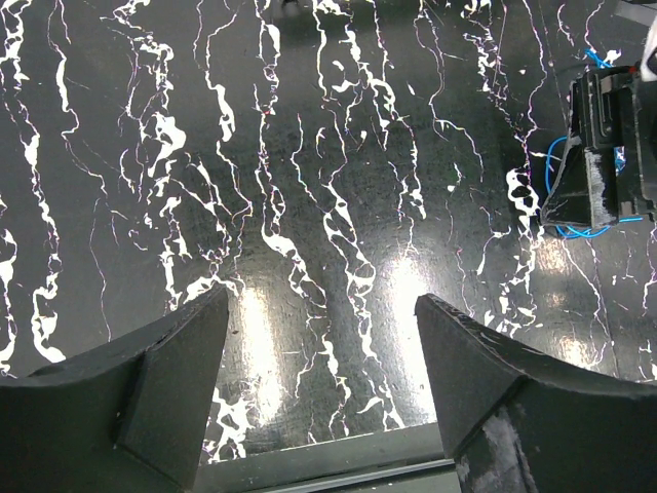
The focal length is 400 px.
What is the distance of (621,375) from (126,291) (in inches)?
17.18

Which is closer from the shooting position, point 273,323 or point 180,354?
point 180,354

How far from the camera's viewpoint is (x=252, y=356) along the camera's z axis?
34.5cm

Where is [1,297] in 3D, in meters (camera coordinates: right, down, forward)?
(-0.290, 0.041, 0.349)

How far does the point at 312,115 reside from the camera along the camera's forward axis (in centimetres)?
35.7

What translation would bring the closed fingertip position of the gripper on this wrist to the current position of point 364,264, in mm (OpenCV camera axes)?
(32, -7, 200)

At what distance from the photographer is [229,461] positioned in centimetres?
34.3

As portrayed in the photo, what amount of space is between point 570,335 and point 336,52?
1.063ft

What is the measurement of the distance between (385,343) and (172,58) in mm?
319

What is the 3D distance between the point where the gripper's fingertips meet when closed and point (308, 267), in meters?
0.201

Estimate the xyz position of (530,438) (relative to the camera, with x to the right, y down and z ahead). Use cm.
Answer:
(3.6, 3.4, 7.1)

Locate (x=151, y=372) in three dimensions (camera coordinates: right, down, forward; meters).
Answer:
(-0.036, 0.025, 0.080)

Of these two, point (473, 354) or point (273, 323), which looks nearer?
point (473, 354)

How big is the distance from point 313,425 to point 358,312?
0.341 feet

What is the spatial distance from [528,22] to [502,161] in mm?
132

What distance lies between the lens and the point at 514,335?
1.131ft

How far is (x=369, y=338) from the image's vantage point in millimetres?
345

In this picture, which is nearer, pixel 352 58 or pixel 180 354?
pixel 180 354

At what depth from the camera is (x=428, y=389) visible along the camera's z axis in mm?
343

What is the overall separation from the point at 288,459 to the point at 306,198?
0.227 metres

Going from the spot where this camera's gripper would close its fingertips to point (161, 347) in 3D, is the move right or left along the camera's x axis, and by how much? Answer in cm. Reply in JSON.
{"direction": "left", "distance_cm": 3.5}

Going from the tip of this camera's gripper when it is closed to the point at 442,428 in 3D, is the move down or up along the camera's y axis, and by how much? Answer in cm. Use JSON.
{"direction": "down", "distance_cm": 3.4}

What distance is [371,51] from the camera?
0.360m

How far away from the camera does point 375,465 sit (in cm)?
34.6

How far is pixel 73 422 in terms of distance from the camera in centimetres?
5.5
